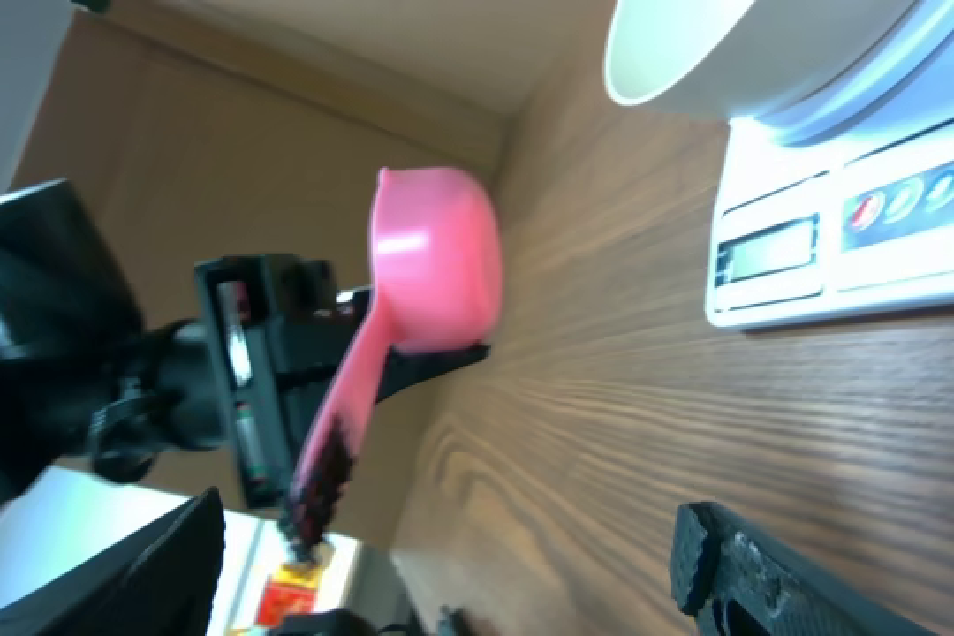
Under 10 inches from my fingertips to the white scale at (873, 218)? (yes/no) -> yes
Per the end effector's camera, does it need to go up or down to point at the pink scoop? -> Up.
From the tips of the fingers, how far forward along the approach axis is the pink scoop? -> Still 4.6 inches.
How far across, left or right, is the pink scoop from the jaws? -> 0.3 inches left, approximately.
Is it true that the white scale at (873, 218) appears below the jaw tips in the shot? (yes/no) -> No.
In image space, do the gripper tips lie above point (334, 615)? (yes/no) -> Yes.
